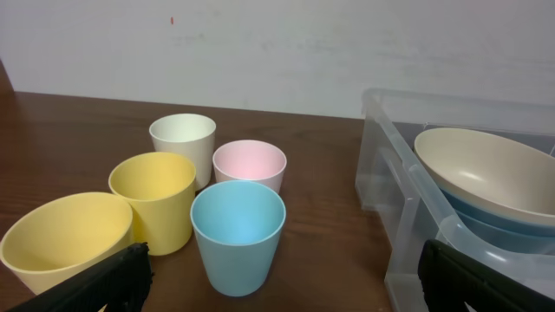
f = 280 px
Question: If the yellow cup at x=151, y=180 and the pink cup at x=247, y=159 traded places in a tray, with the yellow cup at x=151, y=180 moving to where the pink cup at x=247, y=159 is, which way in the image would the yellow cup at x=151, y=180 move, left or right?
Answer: right

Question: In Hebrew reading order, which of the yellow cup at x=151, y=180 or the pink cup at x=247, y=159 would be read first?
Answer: the pink cup

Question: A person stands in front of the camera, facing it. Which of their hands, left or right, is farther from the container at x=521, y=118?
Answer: right

